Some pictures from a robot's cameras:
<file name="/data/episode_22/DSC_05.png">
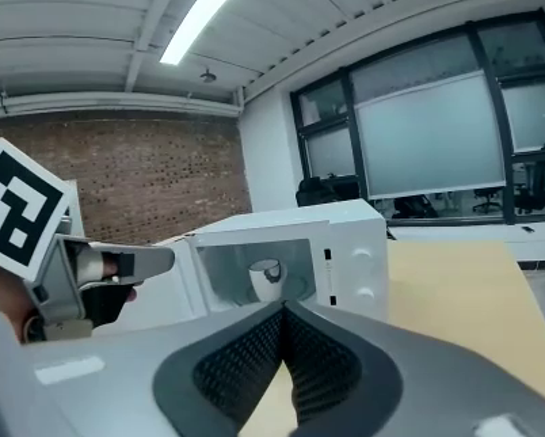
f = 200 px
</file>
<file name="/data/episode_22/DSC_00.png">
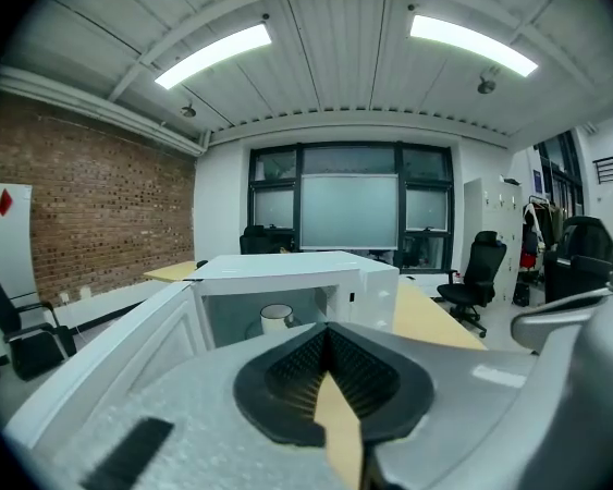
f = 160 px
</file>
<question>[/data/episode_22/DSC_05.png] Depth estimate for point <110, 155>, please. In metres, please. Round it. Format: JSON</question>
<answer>{"answer_m": 2.3}</answer>
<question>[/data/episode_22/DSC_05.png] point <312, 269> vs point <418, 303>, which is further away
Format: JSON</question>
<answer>{"answer": "point <312, 269>"}</answer>
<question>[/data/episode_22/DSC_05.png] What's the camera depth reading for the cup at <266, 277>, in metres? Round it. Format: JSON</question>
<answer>{"answer_m": 0.5}</answer>
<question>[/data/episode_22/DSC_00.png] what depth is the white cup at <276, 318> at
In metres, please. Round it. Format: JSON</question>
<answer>{"answer_m": 0.3}</answer>
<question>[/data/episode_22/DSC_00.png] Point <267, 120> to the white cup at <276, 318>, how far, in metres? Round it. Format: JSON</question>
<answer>{"answer_m": 3.0}</answer>
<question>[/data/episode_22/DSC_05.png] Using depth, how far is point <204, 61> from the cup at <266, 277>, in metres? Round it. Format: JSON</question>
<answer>{"answer_m": 2.9}</answer>
